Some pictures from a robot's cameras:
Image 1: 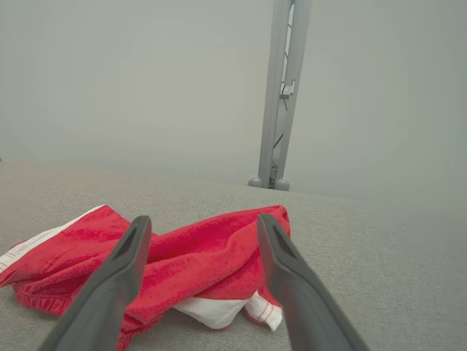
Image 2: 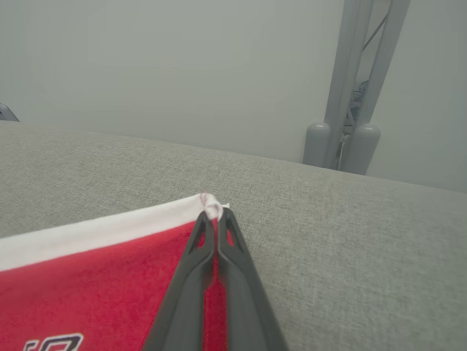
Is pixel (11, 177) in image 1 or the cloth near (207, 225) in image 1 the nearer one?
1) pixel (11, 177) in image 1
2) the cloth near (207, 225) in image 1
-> 2
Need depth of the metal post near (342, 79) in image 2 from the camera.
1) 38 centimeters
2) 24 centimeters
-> 1
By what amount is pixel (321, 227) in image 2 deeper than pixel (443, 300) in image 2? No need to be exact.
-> 3 centimeters.
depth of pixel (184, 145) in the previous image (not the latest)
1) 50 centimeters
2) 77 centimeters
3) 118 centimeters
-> 2
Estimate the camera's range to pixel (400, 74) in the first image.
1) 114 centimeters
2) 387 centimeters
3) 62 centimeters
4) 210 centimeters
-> 3
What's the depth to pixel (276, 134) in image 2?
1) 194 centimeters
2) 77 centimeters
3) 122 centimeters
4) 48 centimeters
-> 4
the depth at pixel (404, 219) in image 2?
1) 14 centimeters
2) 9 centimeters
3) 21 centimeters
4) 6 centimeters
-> 1
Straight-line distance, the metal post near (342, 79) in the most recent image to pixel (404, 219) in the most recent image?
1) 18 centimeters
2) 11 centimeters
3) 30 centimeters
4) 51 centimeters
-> 3
